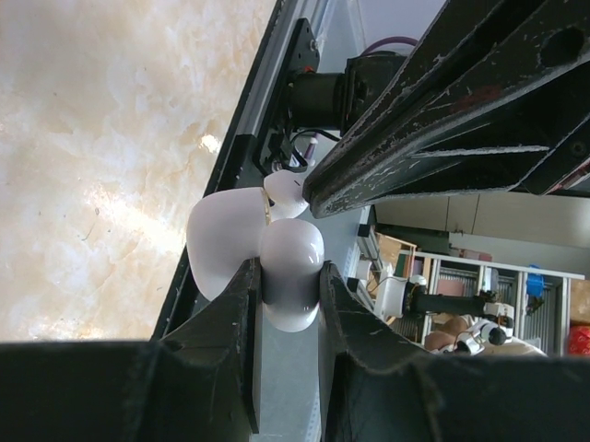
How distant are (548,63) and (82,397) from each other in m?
0.115

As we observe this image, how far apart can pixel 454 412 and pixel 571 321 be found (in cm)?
401.9

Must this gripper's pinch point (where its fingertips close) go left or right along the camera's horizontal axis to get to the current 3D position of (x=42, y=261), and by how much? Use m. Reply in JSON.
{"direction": "left", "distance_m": 0.133}

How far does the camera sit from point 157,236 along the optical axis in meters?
0.291

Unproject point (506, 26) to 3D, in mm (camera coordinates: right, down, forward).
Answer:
(57, -53, 108)

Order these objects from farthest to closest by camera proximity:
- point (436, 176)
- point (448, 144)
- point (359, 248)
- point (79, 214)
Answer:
point (359, 248) → point (79, 214) → point (436, 176) → point (448, 144)

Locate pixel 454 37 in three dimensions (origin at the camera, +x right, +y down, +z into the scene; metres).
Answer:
(0.044, -0.051, 0.111)

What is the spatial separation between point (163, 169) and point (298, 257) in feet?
0.633

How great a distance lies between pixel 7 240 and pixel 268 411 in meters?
0.423

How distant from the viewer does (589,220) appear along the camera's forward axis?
4140mm

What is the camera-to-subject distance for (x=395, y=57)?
1.264 ft

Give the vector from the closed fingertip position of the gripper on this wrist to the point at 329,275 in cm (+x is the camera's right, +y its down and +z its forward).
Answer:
(1.3, -0.2, -2.1)

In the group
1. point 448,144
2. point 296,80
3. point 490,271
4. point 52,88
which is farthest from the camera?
point 490,271

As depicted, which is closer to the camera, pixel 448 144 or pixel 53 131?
pixel 448 144

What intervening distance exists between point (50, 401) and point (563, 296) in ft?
13.361

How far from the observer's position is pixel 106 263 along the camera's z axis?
0.819ft

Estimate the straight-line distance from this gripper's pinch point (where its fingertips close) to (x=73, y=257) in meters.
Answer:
0.148

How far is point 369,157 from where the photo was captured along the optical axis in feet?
0.396

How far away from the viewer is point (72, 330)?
23.2 centimetres

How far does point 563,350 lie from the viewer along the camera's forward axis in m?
3.207

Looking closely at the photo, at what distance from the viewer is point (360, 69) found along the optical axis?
388mm

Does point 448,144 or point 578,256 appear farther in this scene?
point 578,256

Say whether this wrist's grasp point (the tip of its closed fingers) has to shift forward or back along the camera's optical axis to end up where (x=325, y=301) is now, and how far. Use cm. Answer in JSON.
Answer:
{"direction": "back", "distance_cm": 4.0}

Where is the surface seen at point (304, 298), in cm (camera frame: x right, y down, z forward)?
(0.3, 2.7, 13.7)

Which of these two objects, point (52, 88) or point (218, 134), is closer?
point (52, 88)

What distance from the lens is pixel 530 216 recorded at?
4328mm
